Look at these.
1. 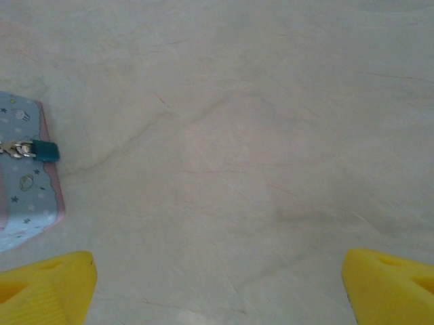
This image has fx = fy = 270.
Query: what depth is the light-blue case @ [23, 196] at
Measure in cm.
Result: 28.1
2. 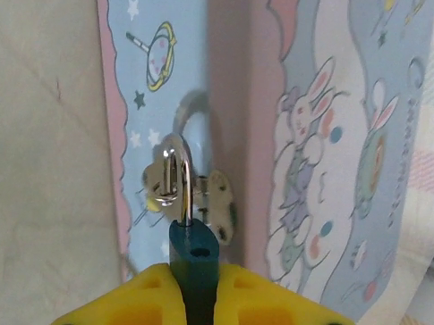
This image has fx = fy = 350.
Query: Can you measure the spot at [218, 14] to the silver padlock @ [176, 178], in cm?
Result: 4.7
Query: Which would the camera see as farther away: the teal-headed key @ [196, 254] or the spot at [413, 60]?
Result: spot at [413, 60]
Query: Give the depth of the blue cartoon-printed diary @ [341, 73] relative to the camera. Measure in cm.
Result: 11.2
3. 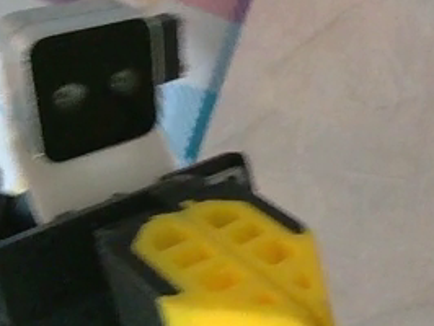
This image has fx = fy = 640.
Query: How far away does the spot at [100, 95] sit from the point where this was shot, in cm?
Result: 20.1
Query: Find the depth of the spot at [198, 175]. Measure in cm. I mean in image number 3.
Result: 23.5
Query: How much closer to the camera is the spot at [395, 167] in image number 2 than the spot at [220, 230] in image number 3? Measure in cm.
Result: 2.8
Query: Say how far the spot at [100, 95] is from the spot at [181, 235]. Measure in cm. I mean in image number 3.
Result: 5.0
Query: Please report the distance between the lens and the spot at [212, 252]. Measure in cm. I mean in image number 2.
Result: 7.8
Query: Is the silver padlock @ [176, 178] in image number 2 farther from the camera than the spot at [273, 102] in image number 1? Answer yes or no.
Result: No
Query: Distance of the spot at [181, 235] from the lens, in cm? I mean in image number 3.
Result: 19.2
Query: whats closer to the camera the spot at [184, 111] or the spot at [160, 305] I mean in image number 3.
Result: spot at [160, 305]
